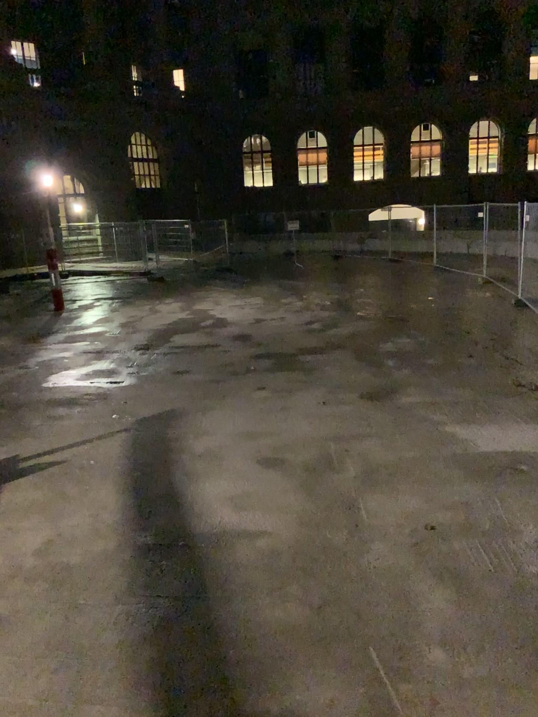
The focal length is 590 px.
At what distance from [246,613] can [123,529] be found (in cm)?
120

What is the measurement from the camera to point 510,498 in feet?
13.4

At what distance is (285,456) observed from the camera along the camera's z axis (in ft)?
16.3

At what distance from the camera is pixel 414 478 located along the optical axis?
4.43 meters

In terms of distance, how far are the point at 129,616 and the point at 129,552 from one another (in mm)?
590

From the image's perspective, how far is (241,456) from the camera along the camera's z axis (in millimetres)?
4977

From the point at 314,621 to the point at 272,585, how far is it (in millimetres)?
362

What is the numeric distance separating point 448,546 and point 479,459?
1.26m

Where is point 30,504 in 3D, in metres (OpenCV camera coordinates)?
(-1.74, 1.13, 4.36)

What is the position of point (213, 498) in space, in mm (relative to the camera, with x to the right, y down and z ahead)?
(-397, 1070, 4301)

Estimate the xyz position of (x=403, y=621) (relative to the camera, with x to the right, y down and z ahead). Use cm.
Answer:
(69, 138, 302)

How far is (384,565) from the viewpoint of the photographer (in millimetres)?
3453

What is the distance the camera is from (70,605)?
3.26 m

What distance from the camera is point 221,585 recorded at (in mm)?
3355

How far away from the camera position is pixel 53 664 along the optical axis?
288 centimetres

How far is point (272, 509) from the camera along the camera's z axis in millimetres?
4113
